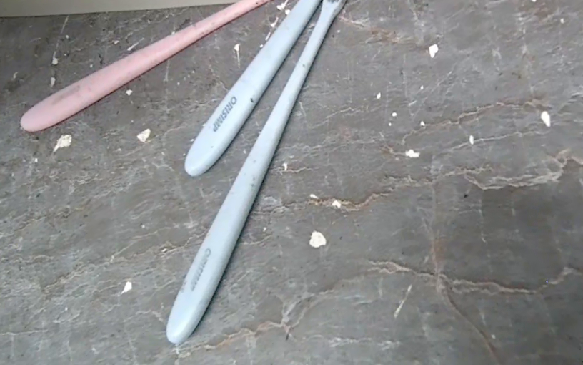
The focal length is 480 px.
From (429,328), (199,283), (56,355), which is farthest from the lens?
(56,355)

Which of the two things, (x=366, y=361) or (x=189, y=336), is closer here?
(x=366, y=361)

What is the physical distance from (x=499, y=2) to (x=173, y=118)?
0.174m

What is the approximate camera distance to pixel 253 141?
245mm

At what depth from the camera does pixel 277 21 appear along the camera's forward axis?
0.255 metres

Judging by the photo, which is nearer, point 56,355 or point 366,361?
point 366,361

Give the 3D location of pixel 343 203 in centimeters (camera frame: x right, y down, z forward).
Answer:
(2.5, 0.8, 21.8)

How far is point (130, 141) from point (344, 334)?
0.150 metres

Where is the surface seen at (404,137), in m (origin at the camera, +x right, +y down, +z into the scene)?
(0.052, -0.019, 0.212)

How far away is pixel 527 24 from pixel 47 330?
10.55 inches

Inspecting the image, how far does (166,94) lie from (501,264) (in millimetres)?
189

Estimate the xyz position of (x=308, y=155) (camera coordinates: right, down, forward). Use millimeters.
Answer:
(10, -12, 231)

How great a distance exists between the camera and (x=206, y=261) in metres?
0.233

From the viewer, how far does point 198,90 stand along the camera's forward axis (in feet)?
0.870

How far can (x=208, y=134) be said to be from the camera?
24.5 cm

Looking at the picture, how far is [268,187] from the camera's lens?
236 millimetres

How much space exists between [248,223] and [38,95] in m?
0.159

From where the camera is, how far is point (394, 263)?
0.666ft

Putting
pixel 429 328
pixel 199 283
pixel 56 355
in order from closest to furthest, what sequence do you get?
pixel 429 328
pixel 199 283
pixel 56 355

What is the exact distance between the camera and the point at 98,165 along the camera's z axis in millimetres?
280

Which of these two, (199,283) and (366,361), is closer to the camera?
(366,361)

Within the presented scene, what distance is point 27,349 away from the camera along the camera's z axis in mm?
272

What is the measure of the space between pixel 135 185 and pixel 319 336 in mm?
122
